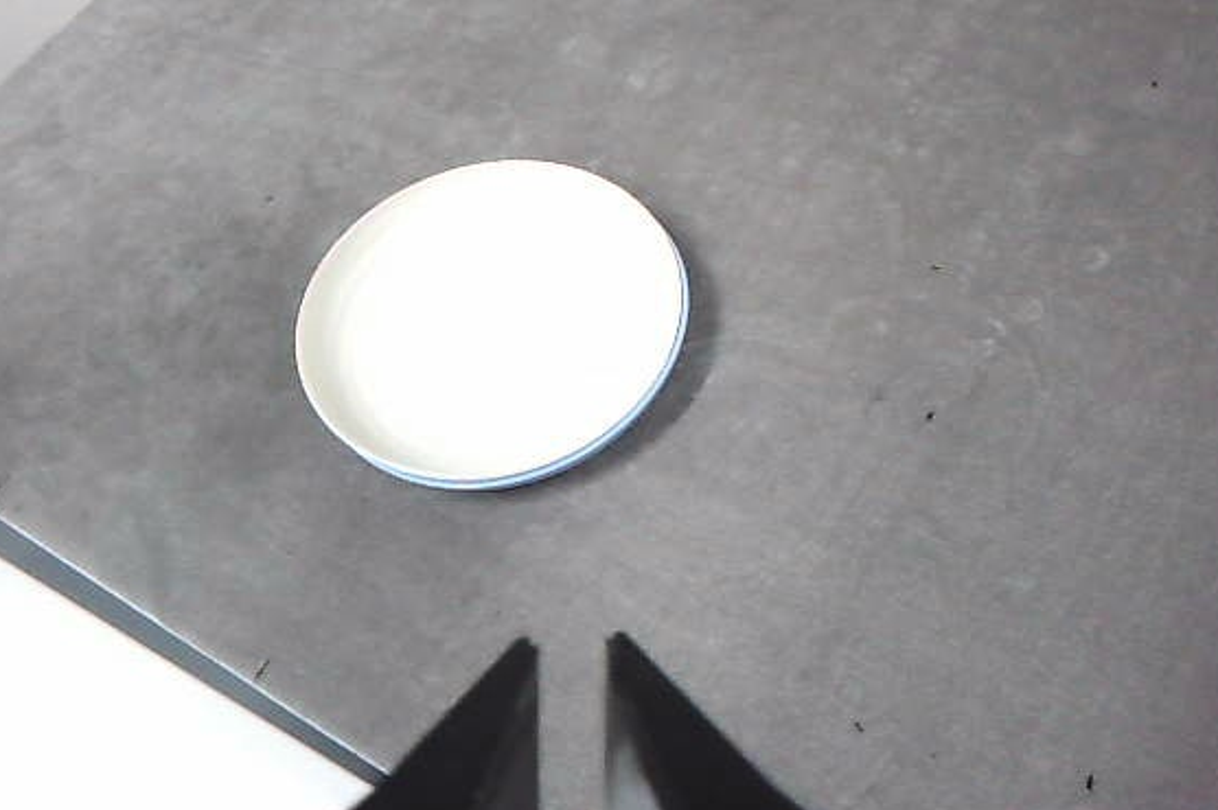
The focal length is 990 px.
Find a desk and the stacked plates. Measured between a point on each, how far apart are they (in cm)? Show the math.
Desk: pixel (947, 460), depth ≈ 43.7 cm
Stacked plates: pixel (489, 318), depth ≈ 53.4 cm
Difference in the image plane ≈ 22.3 cm
Depth difference = 53.4 - 43.7 = 9.7 cm
Straight-line distance = sqrt(difference in the image plane^2 + depth difference^2) = sqrt(22.3^2 + 9.7^2) = 24.3 cm
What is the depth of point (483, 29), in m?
0.686
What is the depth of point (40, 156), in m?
0.725
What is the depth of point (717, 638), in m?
0.419
